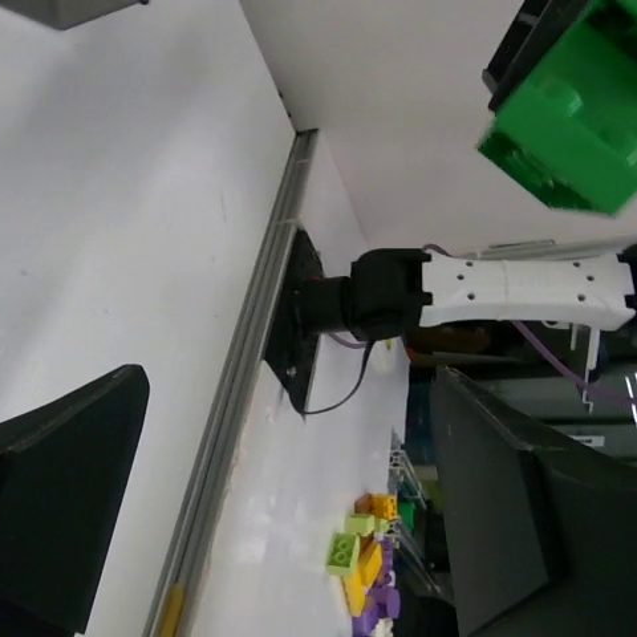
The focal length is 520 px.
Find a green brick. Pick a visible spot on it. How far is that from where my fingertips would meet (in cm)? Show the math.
Where the fingertips would meet: pixel (276, 381), depth ≈ 14.9 cm
Green brick: pixel (343, 556), depth ≈ 64.1 cm
Ahead = object depth - fingertip depth = 64.1 - 14.9 = 49.2 cm
Right of the fingertips ≈ 6.2 cm
Down from the fingertips ≈ 27.2 cm
Total distance = √(ahead² + right² + down²) = √(49.2² + 6.2² + 27.2²) = 56.6 cm
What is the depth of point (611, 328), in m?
0.495
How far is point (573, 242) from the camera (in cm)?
81.9
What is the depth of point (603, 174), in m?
0.099
